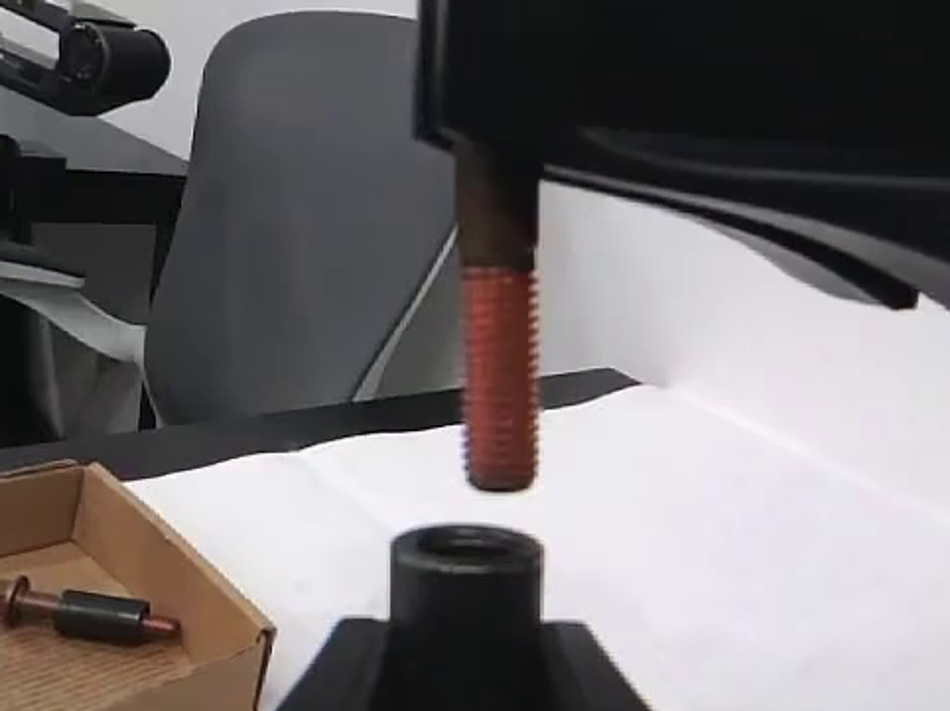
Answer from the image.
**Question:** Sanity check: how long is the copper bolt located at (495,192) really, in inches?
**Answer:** 1.5 inches

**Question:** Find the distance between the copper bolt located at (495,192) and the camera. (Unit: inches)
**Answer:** 4.1 inches

